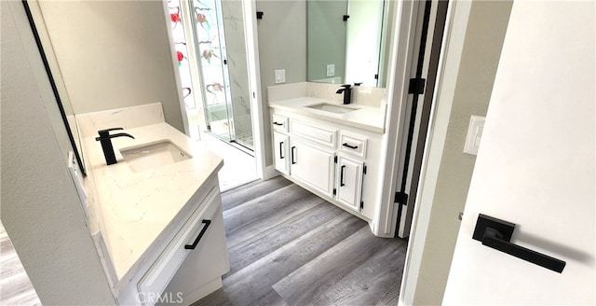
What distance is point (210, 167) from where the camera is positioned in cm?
123

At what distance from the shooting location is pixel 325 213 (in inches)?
94.0

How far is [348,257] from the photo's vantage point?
187cm

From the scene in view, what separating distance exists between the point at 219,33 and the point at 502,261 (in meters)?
4.13

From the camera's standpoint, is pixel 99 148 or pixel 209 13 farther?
pixel 209 13

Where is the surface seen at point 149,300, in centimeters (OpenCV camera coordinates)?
(-44, 43, 79)

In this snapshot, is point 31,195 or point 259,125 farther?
point 259,125

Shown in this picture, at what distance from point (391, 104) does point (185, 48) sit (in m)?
4.04

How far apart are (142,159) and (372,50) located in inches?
83.0

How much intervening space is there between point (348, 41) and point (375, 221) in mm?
1769

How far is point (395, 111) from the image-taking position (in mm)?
1691

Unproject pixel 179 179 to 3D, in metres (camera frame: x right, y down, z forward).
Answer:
(-0.50, 0.11, 1.12)

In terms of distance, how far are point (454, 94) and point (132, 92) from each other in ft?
6.38

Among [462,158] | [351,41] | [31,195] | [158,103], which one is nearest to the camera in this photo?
[31,195]

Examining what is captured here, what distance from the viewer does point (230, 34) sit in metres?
3.60

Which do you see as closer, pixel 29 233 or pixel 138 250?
pixel 29 233

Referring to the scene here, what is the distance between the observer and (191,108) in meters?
4.86

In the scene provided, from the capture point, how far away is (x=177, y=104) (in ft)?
6.77

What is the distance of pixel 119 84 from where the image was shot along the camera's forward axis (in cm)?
180

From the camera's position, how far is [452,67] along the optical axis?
90 centimetres

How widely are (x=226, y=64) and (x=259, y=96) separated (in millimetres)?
1614

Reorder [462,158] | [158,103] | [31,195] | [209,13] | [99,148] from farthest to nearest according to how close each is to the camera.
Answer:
[209,13] > [158,103] > [99,148] > [462,158] > [31,195]

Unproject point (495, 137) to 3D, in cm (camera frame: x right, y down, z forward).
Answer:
(45, -4, 61)
